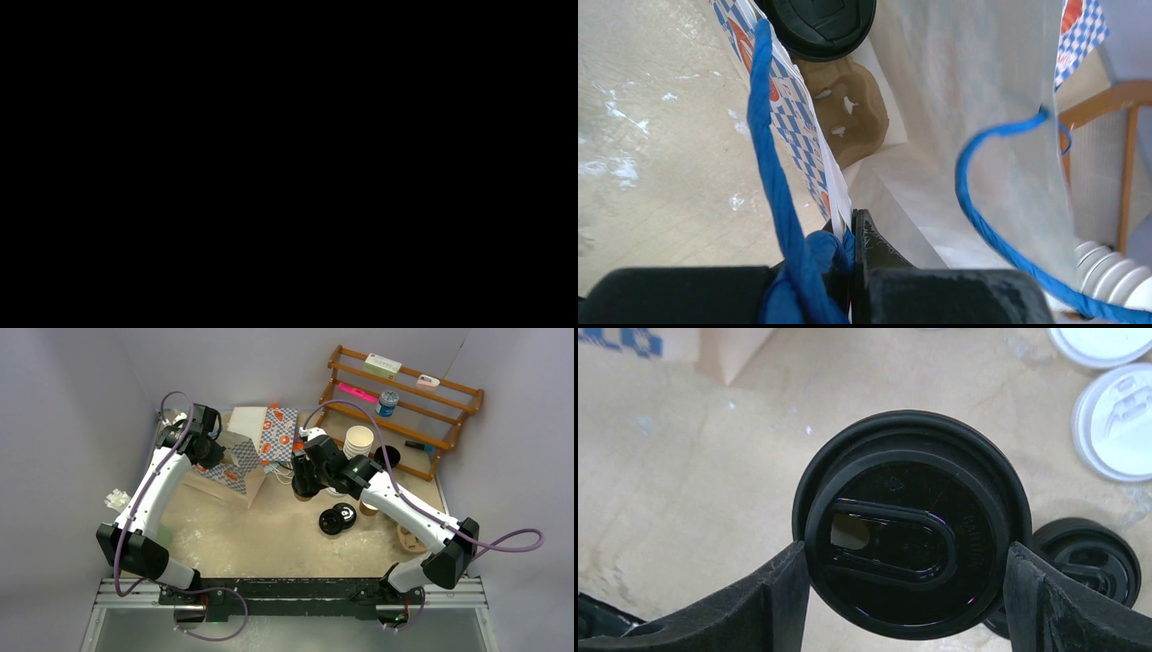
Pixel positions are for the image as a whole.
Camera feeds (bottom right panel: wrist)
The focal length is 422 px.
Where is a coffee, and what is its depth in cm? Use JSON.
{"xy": [912, 462], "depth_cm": 13.5}
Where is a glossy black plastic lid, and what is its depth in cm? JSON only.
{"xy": [912, 545], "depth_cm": 14.4}
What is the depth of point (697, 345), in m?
0.358
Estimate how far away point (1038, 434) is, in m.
0.342
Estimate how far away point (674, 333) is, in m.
0.358
